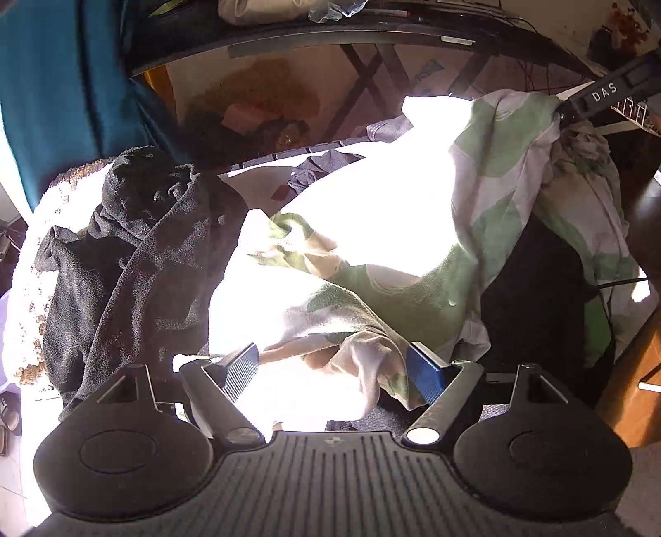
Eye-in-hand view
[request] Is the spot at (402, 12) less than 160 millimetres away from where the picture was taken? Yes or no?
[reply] no
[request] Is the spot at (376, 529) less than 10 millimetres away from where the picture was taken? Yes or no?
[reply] no
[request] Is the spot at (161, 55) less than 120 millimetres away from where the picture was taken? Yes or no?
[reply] no
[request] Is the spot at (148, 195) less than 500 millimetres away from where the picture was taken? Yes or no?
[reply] yes
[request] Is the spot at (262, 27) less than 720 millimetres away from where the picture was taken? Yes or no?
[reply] yes
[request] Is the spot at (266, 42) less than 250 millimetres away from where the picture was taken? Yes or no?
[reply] no
